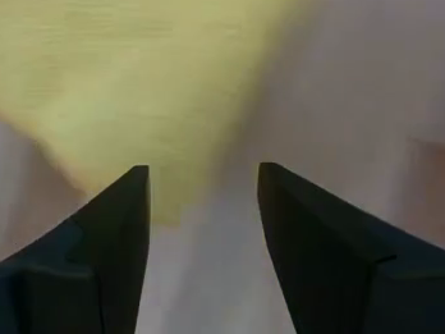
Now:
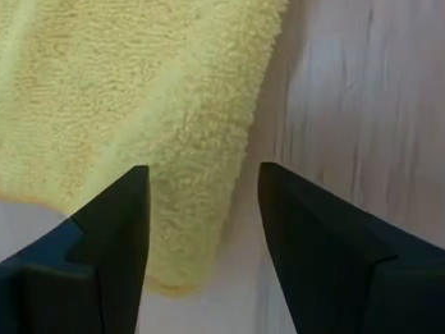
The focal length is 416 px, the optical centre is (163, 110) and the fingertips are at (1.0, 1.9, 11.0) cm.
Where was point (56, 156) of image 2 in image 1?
[22, 65]
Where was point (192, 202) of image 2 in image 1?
[180, 156]
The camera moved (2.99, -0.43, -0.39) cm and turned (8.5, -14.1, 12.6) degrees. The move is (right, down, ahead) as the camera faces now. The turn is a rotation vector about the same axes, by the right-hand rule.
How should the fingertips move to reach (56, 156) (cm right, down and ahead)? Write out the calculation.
In image 1: (22, 65)
Lens distortion: small
Corrected for the turn = (22, 65) rotated by (-8.5, 14.1, -12.6) degrees = (129, 147)
Disparity in x = 129 - 56 = 73 px
Pixels from centre = 129 - 163 = -34 px
Depth = (focal length * move right - pixels from centre * move ahead) / disparity = (416 * 2.99 - (-34) * (-0.39)) / 73 = (1243.84 - 13.26) / 73 = 1230.58 / 73 = 16.9 cm
Right of the camera = (x - centre x) * depth / focal length = (56 - 163) * 16.9 / 416 = -4.3 cm
Down from the camera = (y - centre y) * depth / focal length = (156 - 110) * 16.9 / 416 = 1.9 cm
Offset = (right, down, depth) - fingertips = (-4.3, 1.9, 16.9) - (1.0, 1.9, 11.0) = (-5.3, 0.0, 5.9) cm
Between the fingers? no
